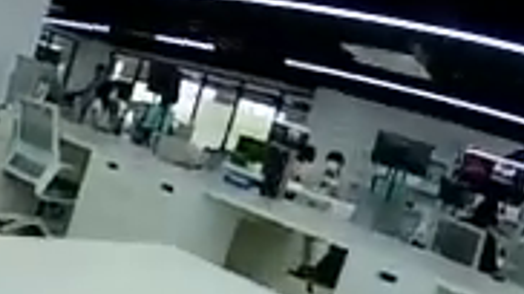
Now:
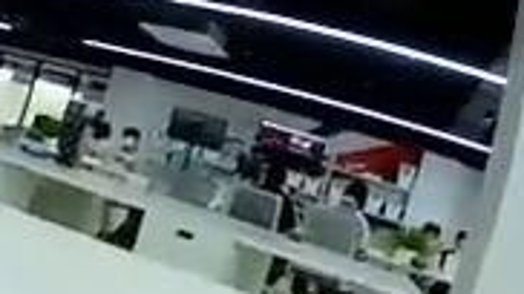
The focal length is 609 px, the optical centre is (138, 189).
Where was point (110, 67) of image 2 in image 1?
[313, 88]
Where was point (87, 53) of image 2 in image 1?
[289, 73]
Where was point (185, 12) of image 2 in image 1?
[385, 32]
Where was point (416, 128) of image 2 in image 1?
out of view
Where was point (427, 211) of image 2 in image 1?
out of view
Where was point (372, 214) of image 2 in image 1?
out of view
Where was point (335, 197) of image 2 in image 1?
out of view
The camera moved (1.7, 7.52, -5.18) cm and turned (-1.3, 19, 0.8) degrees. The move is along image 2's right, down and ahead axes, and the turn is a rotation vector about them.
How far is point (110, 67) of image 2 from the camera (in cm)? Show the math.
Match in image 1: (313, 88)
Lens distortion: too large to triangulate
Depth by eye ≈ 428.9 cm
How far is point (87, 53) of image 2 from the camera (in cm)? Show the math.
Match in image 1: (289, 73)
Lens distortion: too large to triangulate
Depth by eye ≈ 416.4 cm
